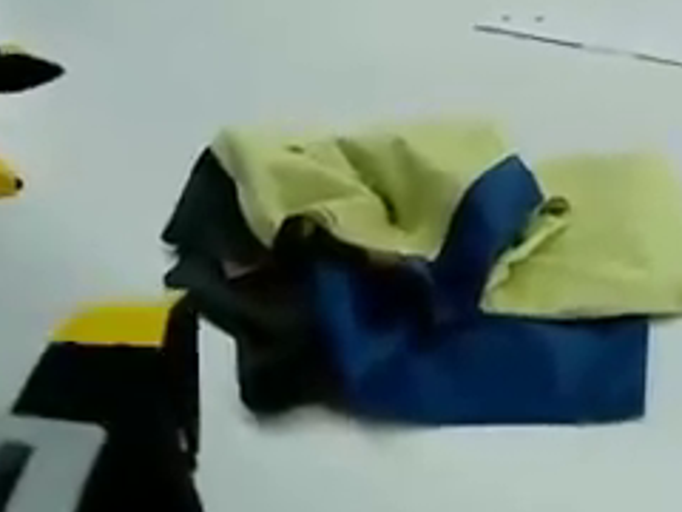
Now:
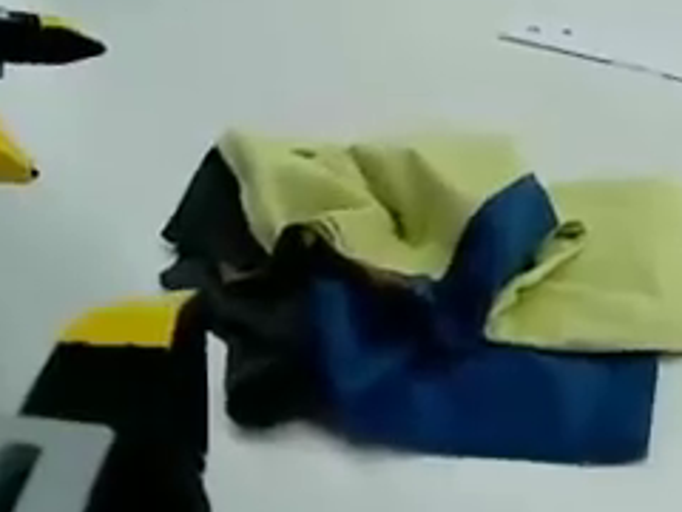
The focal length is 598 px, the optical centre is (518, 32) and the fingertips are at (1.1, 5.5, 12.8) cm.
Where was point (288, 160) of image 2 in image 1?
[281, 157]
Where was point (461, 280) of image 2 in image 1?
[455, 258]
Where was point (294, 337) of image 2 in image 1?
[300, 323]
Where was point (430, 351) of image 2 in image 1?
[429, 326]
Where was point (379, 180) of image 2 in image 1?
[368, 169]
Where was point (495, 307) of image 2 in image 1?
[489, 282]
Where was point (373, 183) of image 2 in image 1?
[363, 172]
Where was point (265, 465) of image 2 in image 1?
[278, 447]
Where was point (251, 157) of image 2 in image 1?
[245, 157]
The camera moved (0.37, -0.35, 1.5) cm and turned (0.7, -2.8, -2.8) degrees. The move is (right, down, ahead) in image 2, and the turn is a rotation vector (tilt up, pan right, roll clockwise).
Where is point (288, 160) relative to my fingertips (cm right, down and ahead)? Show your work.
Match in image 1: (281, 157)
Lens distortion: too large to triangulate
Depth by eye ≈ 32.8 cm
Right of the camera ≈ -13.5 cm
Down from the camera ≈ 7.5 cm
Offset = (right, down, depth) − fingertips = (-13.5, 7.5, 32.8) − (1.1, 5.5, 12.8) = (-14.6, 2.0, 20.0) cm
Between the fingers? no
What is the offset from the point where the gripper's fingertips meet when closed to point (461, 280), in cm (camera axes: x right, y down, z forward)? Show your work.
Match in image 1: (455, 258)
Lens distortion: too large to triangulate
Depth by eye ≈ 27.1 cm
Right of the camera ≈ -2.7 cm
Down from the camera ≈ 11.9 cm
Offset = (right, down, depth) − fingertips = (-2.7, 11.9, 27.1) − (1.1, 5.5, 12.8) = (-3.8, 6.4, 14.3) cm
Between the fingers? no
